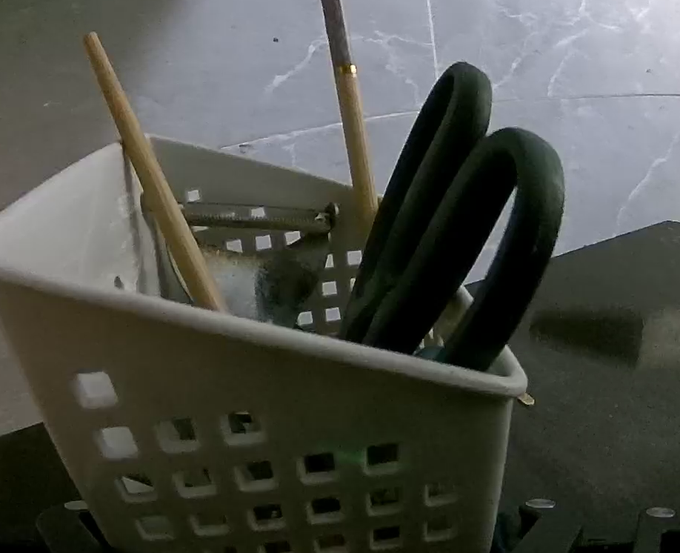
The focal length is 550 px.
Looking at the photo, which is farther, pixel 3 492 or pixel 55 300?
pixel 3 492

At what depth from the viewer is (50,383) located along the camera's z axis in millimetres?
69

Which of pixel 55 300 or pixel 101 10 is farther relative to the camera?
pixel 101 10

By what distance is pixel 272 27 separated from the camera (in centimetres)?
32.9

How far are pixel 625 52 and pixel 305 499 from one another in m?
0.542

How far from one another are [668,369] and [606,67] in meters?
0.299

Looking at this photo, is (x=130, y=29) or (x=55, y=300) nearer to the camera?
(x=55, y=300)

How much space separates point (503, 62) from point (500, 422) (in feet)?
1.313

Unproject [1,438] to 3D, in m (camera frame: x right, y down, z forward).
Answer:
(-0.240, 0.109, 0.324)

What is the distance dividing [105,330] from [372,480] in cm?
4.4

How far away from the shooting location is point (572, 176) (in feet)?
1.557

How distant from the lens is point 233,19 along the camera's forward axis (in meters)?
0.316

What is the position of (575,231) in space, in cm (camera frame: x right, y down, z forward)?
(22.6, -4.7, 49.5)

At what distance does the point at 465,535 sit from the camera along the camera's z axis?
0.272 feet

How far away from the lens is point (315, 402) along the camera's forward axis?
71mm

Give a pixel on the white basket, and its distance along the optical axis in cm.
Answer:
(275, 428), 7.3 cm

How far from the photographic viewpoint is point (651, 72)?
18.94 inches

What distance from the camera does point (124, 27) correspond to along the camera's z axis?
29.0 centimetres
